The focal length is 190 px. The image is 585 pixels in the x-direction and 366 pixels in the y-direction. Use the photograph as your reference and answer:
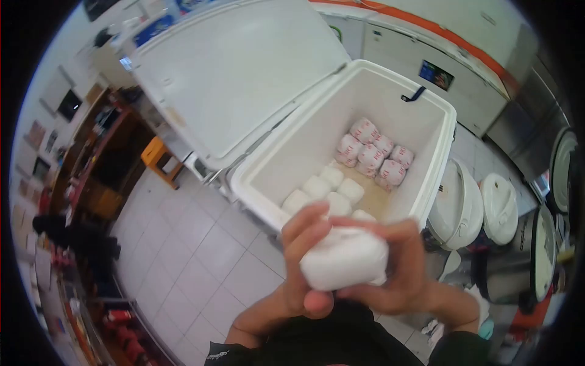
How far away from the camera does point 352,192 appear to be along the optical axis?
0.54 meters

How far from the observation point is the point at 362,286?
13.9cm

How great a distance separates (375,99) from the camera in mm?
476

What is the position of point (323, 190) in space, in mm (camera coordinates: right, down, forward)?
(76, -5, 516)

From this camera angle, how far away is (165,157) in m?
1.68

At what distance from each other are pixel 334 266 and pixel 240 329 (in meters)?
0.28

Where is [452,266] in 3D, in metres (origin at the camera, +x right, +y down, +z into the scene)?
(0.581, 0.273, 0.470)

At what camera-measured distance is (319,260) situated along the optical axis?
0.428 feet

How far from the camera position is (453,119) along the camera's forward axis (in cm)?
30.1

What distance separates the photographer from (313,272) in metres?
0.13

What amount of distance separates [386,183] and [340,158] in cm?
17.6

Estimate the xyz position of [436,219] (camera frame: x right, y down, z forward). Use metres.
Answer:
(0.347, 0.066, 0.364)

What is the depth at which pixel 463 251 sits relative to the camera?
473 mm

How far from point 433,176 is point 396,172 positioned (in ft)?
0.80

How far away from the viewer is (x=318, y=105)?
367 millimetres
